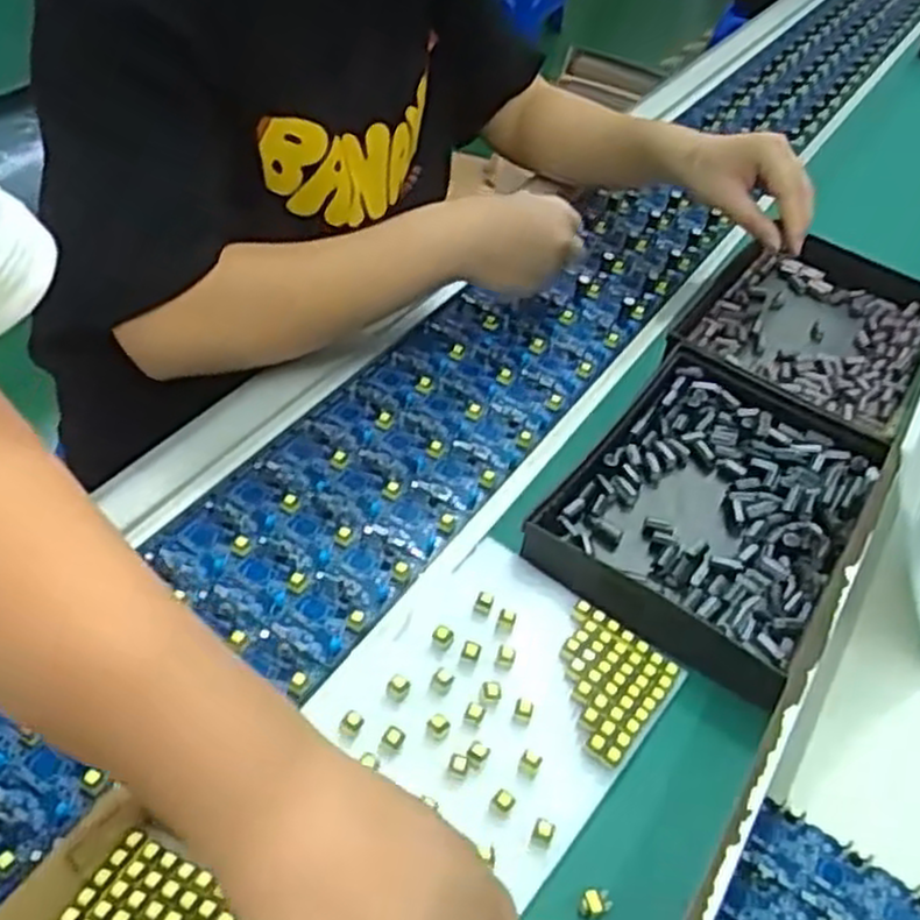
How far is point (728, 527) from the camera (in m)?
0.575
